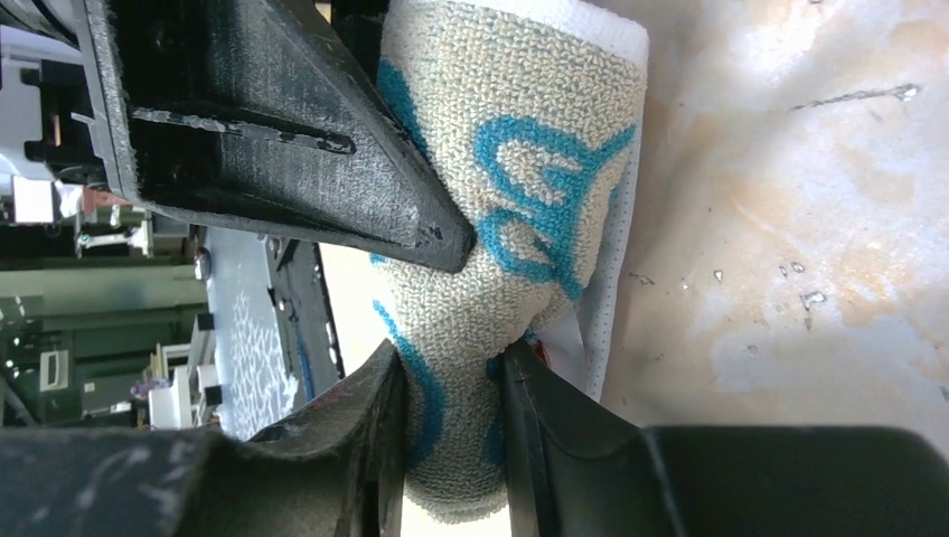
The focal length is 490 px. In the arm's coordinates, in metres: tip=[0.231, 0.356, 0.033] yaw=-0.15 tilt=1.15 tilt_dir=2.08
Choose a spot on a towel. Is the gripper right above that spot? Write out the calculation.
Towel: pixel (511, 77)
Going straight down, the gripper lands at: (518, 330)
Offset right in the picture ~ 0.047 m
Offset up in the picture ~ 0.062 m
Picture right, in the arm's axes = (cos(yaw), sin(yaw)) = (cos(-0.15), sin(-0.15)) = (0.989, -0.149)
Picture up, in the arm's axes = (-sin(yaw), cos(yaw)) = (0.149, 0.989)
Move = offset right * picture right + offset up * picture up = 0.047 * (0.989, -0.149) + 0.062 * (0.149, 0.989) = (0.056, 0.054) m
New position = tip + move = (0.231, 0.356) + (0.056, 0.054) = (0.287, 0.410) m
Length of the move = sqrt(0.056**2 + 0.054**2) = 0.078 m
Lined up (within 0.02 m)? 0.078 >= 0.02, so no
